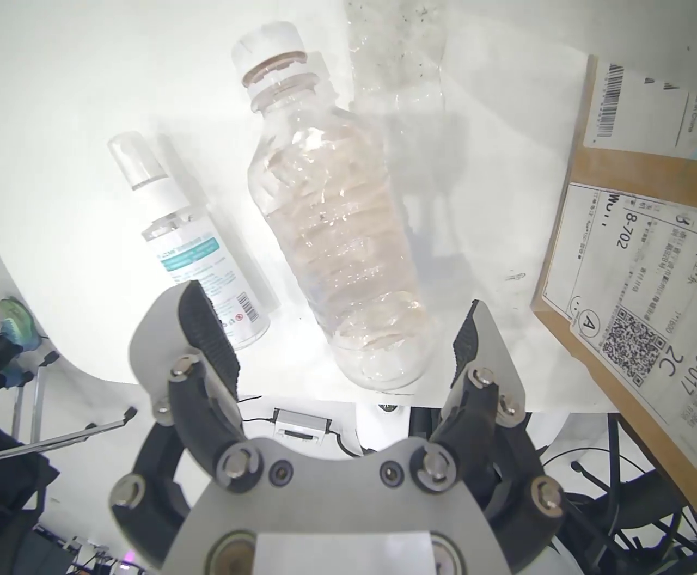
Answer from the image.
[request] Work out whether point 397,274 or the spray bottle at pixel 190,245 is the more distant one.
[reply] spray bottle at pixel 190,245
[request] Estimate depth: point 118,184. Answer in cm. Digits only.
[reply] 16.6
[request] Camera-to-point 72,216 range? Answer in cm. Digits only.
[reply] 17.9
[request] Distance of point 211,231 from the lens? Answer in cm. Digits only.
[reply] 15.9
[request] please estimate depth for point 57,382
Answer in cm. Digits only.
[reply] 132.9
